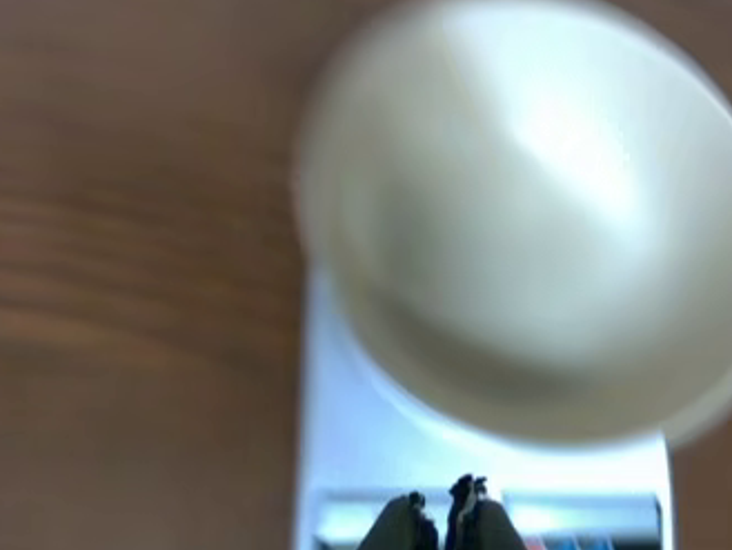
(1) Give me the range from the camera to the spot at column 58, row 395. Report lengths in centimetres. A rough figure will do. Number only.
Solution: 29
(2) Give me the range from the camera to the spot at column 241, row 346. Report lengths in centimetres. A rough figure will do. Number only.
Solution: 31
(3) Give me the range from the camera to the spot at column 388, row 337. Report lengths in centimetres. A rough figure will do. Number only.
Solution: 26
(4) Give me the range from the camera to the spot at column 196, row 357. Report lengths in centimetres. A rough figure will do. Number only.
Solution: 31
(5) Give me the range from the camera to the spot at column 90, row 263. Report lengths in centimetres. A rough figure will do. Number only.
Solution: 31
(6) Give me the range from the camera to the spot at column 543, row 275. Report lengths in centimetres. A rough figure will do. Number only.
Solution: 29
